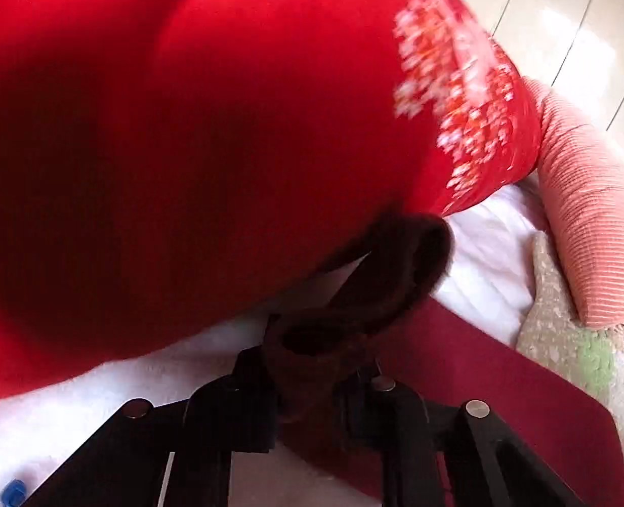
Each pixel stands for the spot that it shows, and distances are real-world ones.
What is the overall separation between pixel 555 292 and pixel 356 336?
280 mm

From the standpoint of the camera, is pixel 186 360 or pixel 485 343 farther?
pixel 485 343

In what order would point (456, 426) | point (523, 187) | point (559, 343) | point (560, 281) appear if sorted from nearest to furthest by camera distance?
point (456, 426) → point (559, 343) → point (560, 281) → point (523, 187)

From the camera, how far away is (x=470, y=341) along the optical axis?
0.16 meters

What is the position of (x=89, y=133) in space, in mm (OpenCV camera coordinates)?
(-38, -21, 41)

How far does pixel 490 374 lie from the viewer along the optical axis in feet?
0.49

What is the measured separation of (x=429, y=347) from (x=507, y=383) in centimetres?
5.9

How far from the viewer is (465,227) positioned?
0.26 m

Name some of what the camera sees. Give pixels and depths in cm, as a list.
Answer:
- white sheet (485, 249): 25.1 cm

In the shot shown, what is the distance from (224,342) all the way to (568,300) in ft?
1.04

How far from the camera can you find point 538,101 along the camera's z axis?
350 mm

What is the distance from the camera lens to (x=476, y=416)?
0.07 m

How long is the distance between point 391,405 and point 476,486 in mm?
32

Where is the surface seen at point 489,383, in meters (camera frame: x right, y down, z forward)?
(0.102, 0.074, 0.146)

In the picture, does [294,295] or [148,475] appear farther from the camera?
[294,295]

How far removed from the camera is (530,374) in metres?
0.15

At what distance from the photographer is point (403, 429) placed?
0.06m

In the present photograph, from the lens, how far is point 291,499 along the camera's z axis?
0.286 feet
